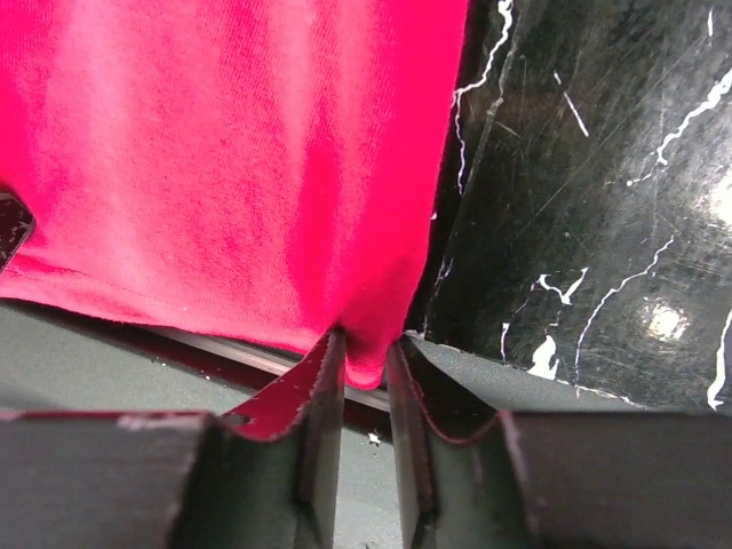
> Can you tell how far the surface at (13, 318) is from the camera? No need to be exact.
17 cm.
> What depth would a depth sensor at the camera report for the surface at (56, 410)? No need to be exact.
19 cm.
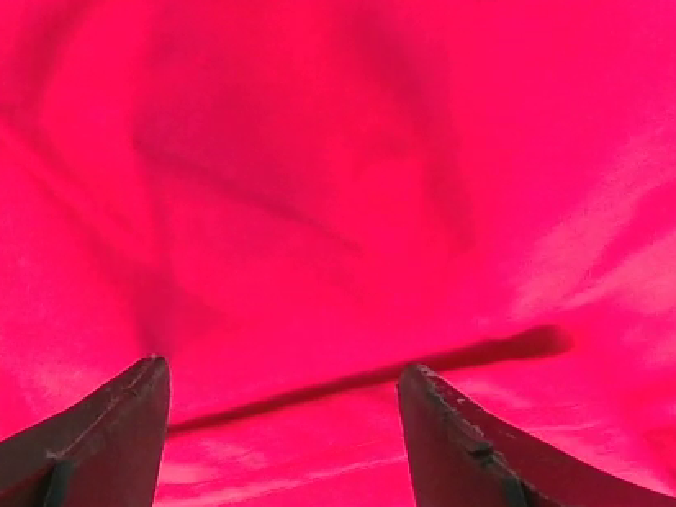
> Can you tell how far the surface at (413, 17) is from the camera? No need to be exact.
13 cm.
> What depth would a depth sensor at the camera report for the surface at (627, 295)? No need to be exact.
16 cm.
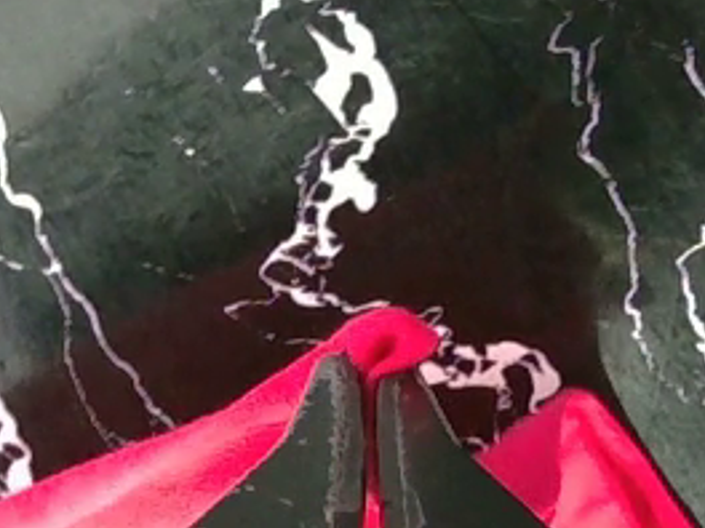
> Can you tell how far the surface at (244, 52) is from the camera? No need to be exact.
22 cm.
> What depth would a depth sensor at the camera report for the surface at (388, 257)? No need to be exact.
23 cm.
